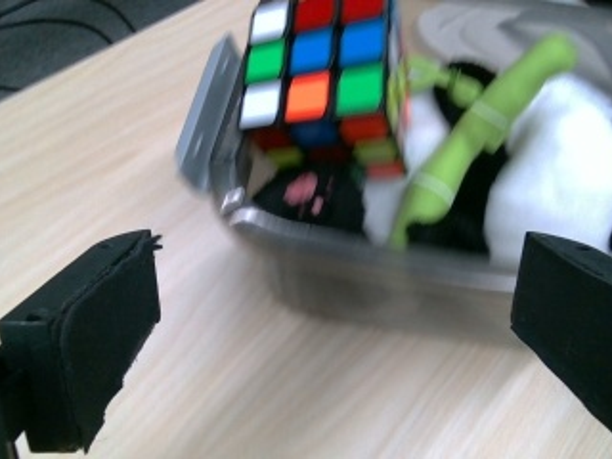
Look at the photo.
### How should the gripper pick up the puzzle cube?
Grip it firmly by two opposite sides.

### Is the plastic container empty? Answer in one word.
No

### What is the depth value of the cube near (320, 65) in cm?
15.6 centimeters.

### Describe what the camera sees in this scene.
A clear plastic container sits on a light wood surface, holding a colorful puzzle cube, a bright green object and some black and white items that look soft. Two black gripper fingers show at the left and right edges. Some dark cables are visible in the top left corner.

